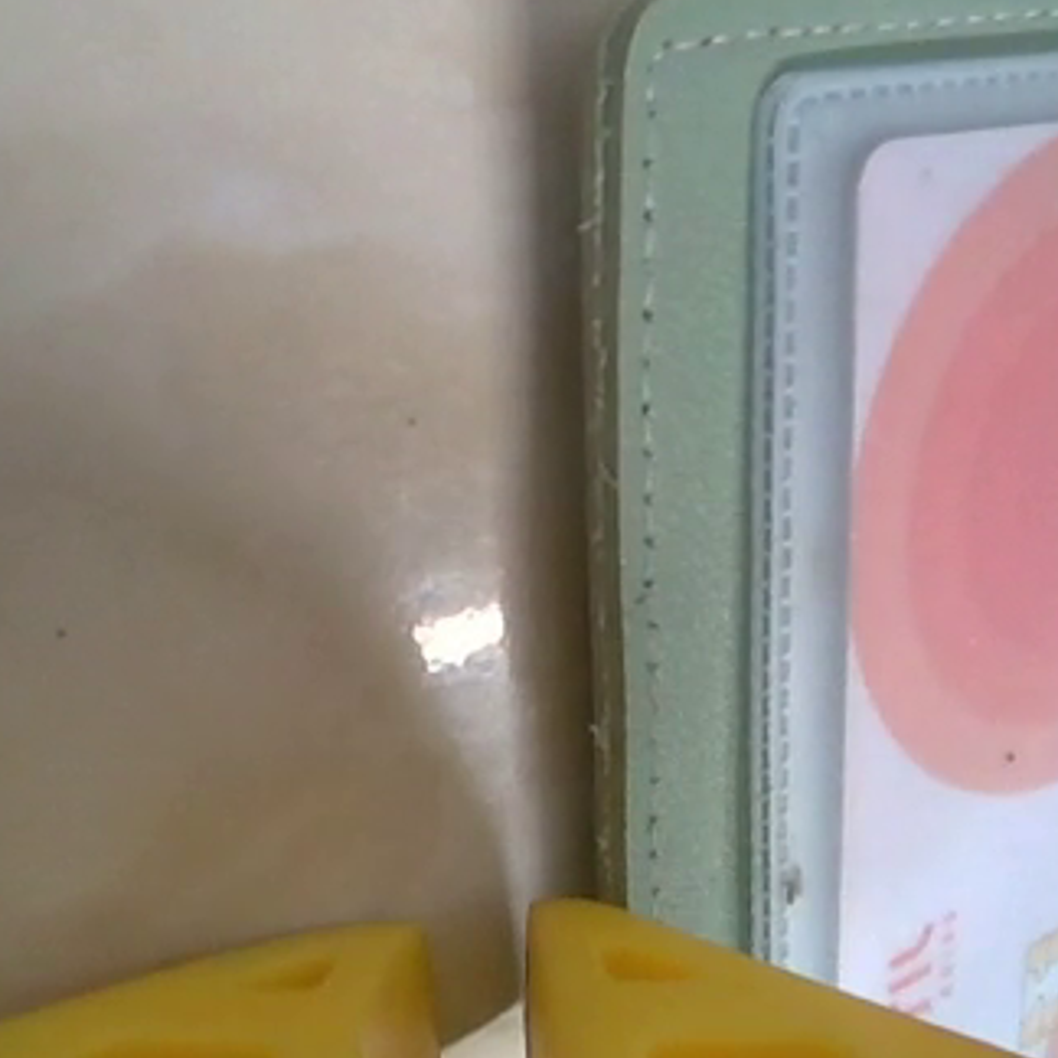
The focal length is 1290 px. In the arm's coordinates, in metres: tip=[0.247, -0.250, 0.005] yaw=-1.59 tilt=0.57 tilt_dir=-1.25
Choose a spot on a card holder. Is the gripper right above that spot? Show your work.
Card holder: at (687, 445)
Going straight down, the gripper lands at: (463, 956)
Gap right in the image ≈ 0.013 m
Gap up in the image ≈ 0.038 m
Image right, in the arm's axes = (cos(yaw), sin(yaw)) = (cos(-1.59), sin(-1.59)) = (-0.019, -1.000)
Image up, in the arm's axes = (-sin(yaw), cos(yaw)) = (1.000, -0.019)
Move = gap right × image right + gap up × image up = 0.013 × (-0.019, -1.000) + 0.038 × (1.000, -0.019) = (0.038, -0.014) m
Goal = tip + move = (0.247, -0.250) + (0.038, -0.014) = (0.285, -0.264) m
Length of the move = √(0.038² + (-0.014)²) = 0.040 m
Lined up (within 0.02 m)? 0.040 ≥ 0.02, so no
